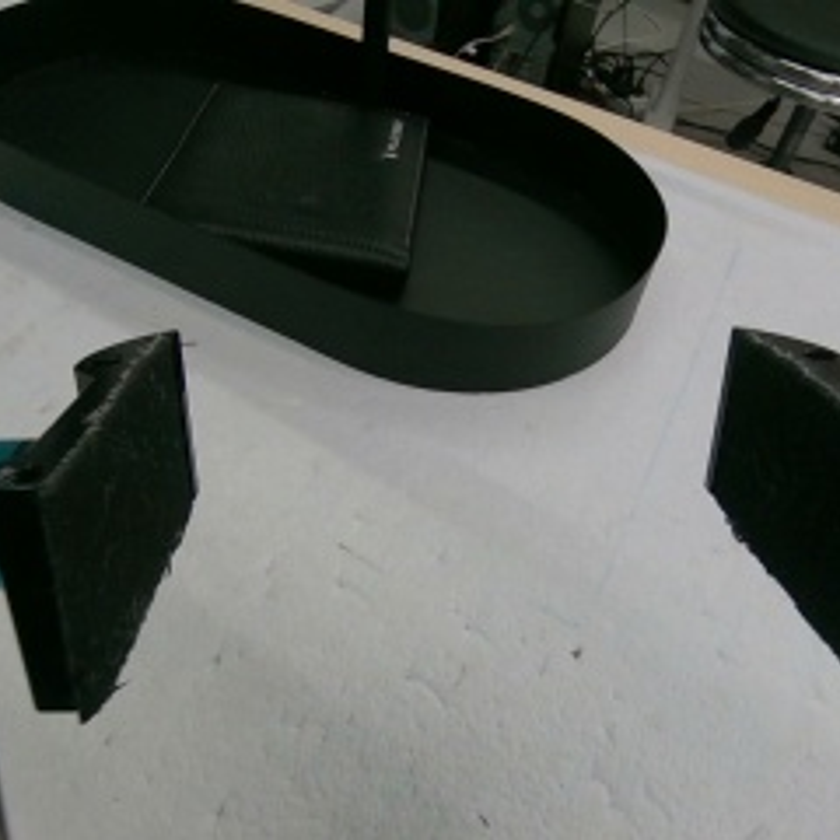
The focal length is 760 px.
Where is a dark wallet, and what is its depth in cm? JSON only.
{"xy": [292, 173], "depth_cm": 28.7}
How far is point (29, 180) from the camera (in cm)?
26.4
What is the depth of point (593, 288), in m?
0.285
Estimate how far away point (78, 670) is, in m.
0.076
